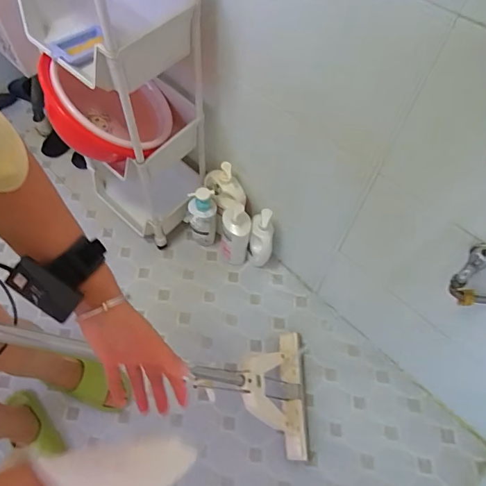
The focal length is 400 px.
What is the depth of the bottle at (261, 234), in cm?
116.2
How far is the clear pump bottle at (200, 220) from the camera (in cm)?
118.0
